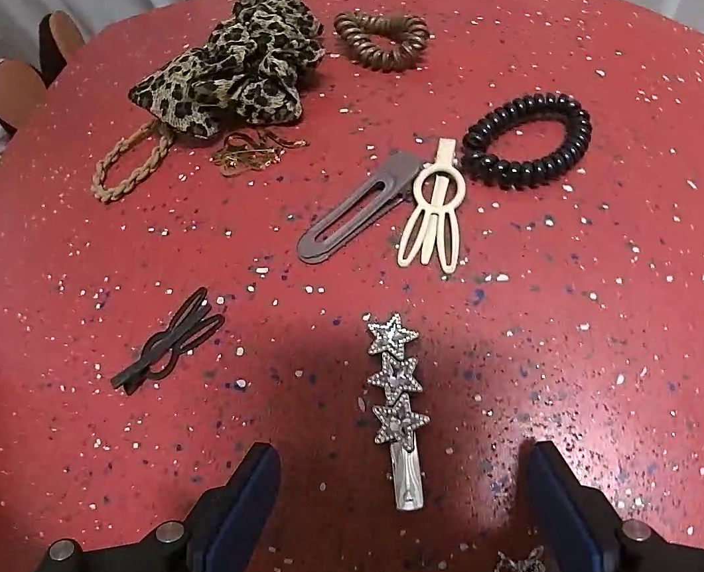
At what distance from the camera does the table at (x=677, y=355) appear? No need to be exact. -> 11 cm
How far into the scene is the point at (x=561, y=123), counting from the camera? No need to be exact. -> 16 cm
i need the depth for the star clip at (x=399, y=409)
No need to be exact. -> 12 cm
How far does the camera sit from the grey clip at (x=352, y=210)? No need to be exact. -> 16 cm
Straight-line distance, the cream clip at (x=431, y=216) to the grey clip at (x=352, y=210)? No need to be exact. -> 3 cm
